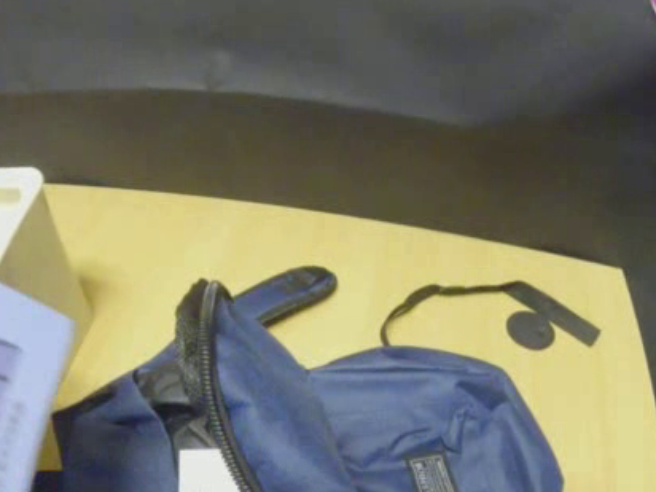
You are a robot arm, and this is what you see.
| depth at pixel column 609, row 438 | 42.1 centimeters |
| closest between pixel column 274, row 10 and pixel column 438, row 199 | pixel column 274, row 10 |
| pixel column 115, row 252 camera range | 64.3 centimeters |
| spatial distance pixel column 438, row 199 to pixel column 392, row 166 | 7.5 centimeters |
| pixel column 266, row 292 z-depth | 55.5 centimeters |
| straight-line distance pixel column 115, row 252 to pixel column 609, row 438 | 62.1 centimeters |
